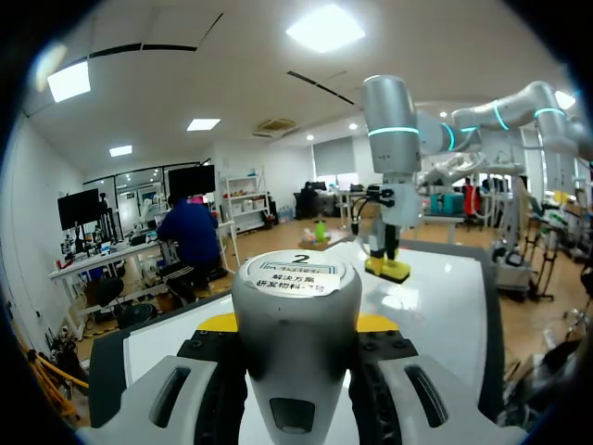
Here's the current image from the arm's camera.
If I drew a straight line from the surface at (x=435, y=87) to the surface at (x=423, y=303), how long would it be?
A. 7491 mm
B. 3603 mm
B
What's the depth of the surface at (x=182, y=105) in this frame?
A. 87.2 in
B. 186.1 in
A
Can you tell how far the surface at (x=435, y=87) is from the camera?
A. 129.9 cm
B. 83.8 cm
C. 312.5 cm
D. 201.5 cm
D
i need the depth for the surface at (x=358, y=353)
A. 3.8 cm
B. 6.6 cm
B
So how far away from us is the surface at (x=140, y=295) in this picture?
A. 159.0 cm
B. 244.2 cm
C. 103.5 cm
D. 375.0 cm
A
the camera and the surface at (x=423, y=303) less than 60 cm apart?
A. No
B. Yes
B
